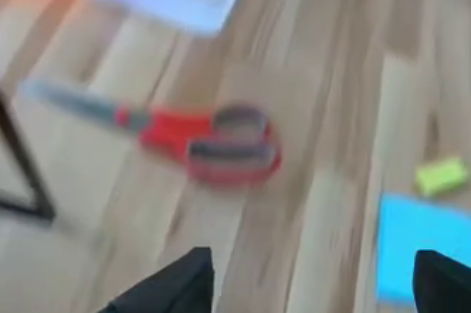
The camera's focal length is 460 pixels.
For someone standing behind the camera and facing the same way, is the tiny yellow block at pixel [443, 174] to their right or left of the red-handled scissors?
Right
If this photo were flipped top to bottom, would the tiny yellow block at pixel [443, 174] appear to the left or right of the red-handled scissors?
Right
